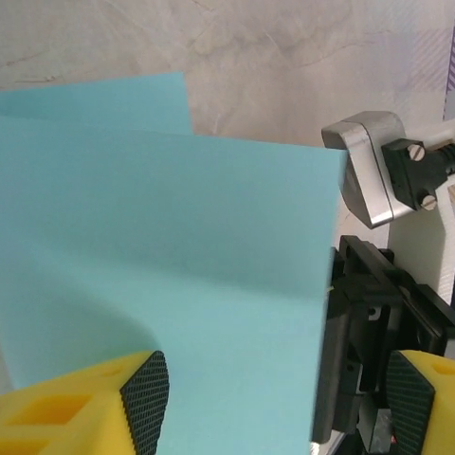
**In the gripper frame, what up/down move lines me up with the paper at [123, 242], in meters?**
Up: 0.031 m.

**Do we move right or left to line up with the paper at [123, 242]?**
Left.

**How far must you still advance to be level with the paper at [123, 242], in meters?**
0.009 m.

